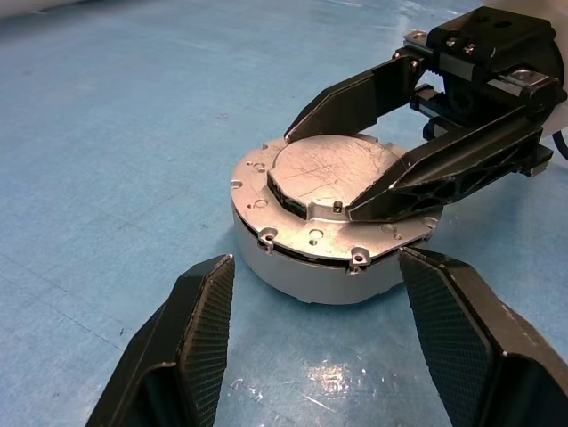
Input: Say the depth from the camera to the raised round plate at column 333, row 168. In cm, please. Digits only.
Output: 14.3
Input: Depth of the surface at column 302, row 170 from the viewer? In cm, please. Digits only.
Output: 14.2
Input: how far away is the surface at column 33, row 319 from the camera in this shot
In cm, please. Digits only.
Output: 13.3
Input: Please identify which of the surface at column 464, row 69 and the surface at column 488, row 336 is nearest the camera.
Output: surface at column 488, row 336
